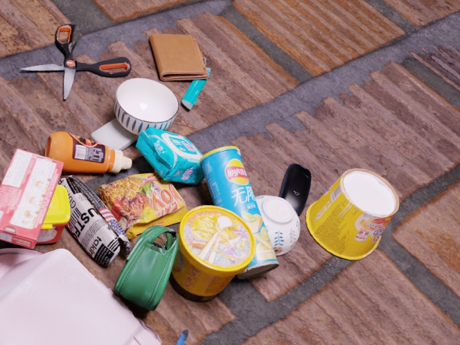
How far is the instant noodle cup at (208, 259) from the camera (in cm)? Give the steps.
Edge pixels: (208, 205), (208, 300)
Real size parallel to the image plane ≈ 14.5 cm
Size in the image = 300 − 205 = 95 px
Focal length ≈ 640 px
Depth = focal length × real size / size in the image = 640 × 14.5 / 95 = 97.7 cm
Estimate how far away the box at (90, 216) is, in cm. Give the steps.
Edge pixels: (62, 177), (126, 258)
Real size parallel to the image plane ≈ 16.3 cm
Size in the image = √((126 − 62)² + (258 − 177)²) = 103 px
Depth = focal length × real size / size in the image = 640 × 16.3 / 103 = 101.3 cm
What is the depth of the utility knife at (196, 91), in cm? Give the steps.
Edge pixels: (207, 67), (186, 109)
Real size parallel to the image plane ≈ 9.7 cm
Size in the image = √((207 − 186)² + (109 − 67)²) = 47 px
Depth = focal length × real size / size in the image = 640 × 9.7 / 47 = 132.1 cm
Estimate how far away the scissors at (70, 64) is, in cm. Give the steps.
Edge pixels: (57, 28), (127, 75)
Real size parallel to the image plane ≈ 16.8 cm
Size in the image = √((127 − 57)² + (75 − 28)²) = 84 px
Depth = focal length × real size / size in the image = 640 × 16.8 / 84 = 128.0 cm
